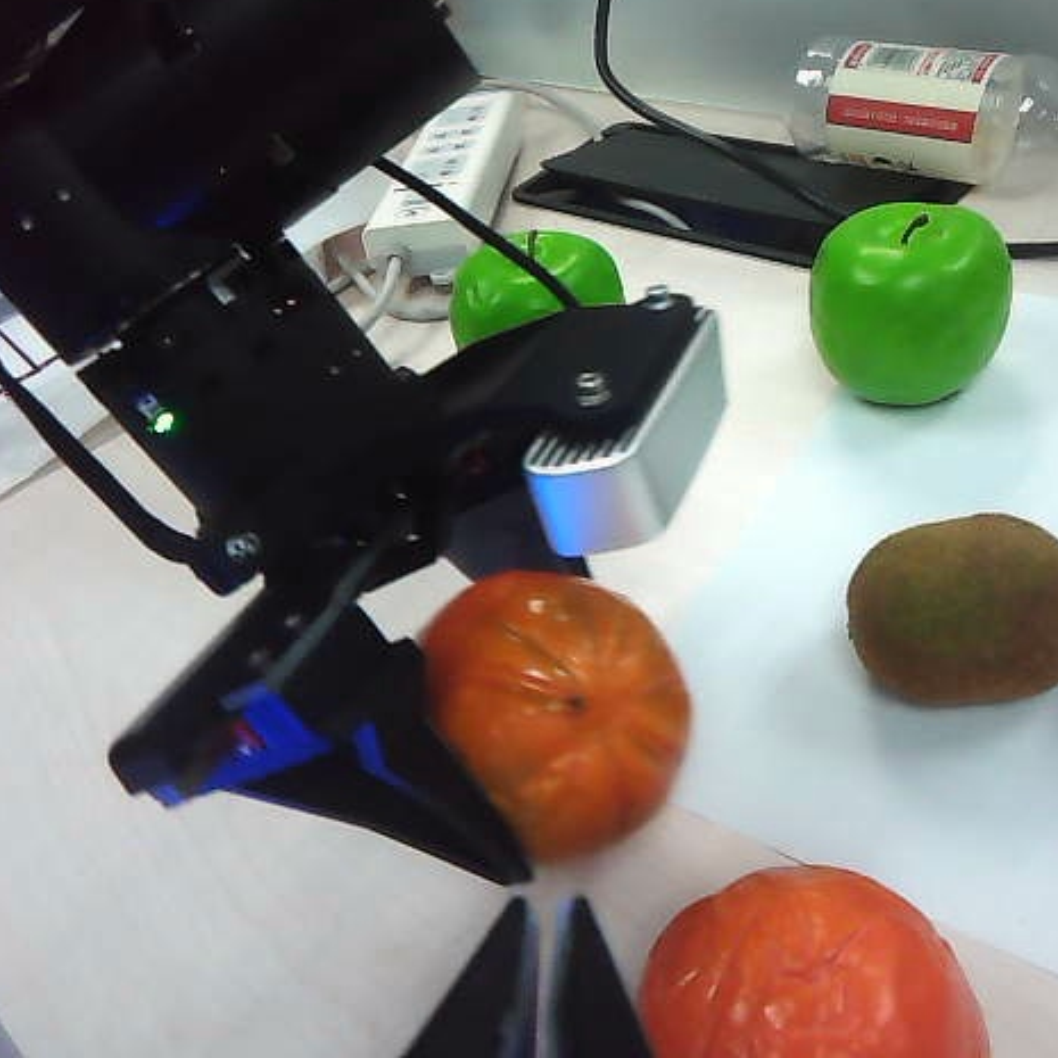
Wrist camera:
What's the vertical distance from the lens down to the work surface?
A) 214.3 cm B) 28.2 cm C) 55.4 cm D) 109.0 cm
B)
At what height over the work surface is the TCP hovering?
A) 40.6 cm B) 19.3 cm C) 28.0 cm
B)
